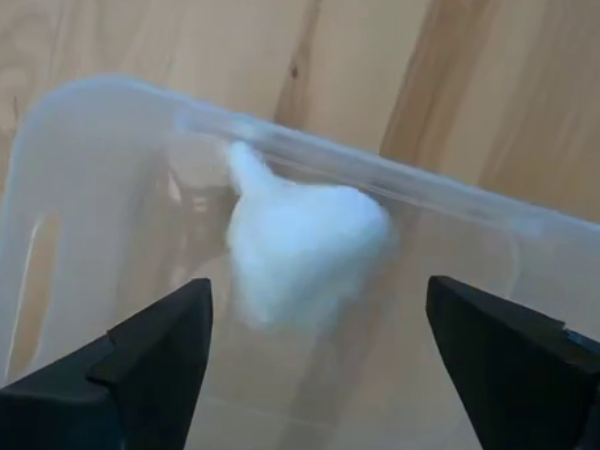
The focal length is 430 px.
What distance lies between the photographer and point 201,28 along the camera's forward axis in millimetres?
167

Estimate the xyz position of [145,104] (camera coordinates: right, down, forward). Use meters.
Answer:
(-0.064, -0.050, 0.171)

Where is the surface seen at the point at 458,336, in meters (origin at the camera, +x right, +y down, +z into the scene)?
(0.032, 0.023, 0.089)

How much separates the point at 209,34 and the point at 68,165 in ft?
0.262

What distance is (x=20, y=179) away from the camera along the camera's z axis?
0.567 feet

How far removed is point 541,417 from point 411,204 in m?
0.130

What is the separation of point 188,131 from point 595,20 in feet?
0.571

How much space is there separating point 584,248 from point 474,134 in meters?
0.077

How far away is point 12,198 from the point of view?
0.572 feet

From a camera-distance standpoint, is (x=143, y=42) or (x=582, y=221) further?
(x=582, y=221)

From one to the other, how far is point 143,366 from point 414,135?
5.96 inches

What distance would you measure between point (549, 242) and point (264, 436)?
163 mm

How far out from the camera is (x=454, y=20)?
0.575 feet

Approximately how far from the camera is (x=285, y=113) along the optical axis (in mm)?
177

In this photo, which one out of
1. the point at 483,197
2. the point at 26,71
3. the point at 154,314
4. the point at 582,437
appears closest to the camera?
the point at 582,437

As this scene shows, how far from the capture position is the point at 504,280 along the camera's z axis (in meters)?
0.201

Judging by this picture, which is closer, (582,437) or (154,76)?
(582,437)

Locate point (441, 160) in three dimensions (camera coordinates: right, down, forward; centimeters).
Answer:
(6.1, -2.8, 18.7)

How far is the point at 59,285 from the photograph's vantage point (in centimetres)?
18.4

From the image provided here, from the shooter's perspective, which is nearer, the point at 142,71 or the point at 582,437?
the point at 582,437

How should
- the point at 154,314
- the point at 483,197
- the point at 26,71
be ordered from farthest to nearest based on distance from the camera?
the point at 483,197 → the point at 26,71 → the point at 154,314

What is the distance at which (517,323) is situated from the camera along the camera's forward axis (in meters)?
0.077

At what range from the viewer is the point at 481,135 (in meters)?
0.186
